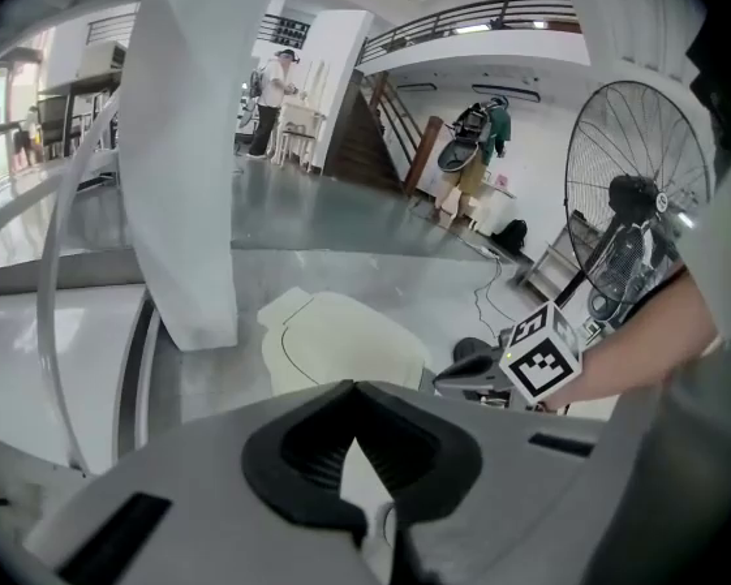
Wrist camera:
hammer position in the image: not in this picture
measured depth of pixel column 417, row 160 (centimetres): 265
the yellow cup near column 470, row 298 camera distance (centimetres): not in the image
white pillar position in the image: column 193, row 138
